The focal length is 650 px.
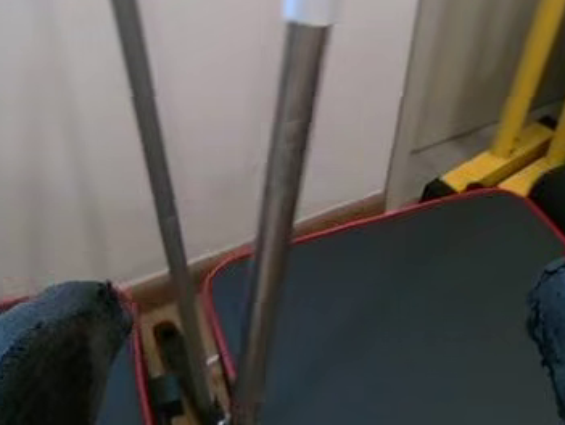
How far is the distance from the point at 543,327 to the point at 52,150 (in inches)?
31.20

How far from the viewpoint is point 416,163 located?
4.283ft

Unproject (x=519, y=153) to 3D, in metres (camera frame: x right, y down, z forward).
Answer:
(0.457, -0.115, 1.276)

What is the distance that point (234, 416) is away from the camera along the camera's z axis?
1.305 ft

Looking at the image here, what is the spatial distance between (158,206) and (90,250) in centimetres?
43.0

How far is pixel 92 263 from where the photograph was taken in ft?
3.286

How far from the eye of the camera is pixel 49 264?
955 millimetres

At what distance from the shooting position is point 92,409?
9.4 cm

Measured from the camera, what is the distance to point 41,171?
826mm

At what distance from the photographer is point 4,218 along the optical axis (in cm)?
85.1

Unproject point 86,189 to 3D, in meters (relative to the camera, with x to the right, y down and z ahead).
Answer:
(-0.268, -0.032, 0.885)

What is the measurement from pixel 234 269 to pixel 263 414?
12.3 centimetres

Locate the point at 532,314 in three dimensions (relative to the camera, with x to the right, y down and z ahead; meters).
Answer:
(0.036, 0.015, 0.098)

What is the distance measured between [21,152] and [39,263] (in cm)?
21.5

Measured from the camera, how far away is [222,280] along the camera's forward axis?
0.477 m

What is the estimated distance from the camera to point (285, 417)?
0.388m
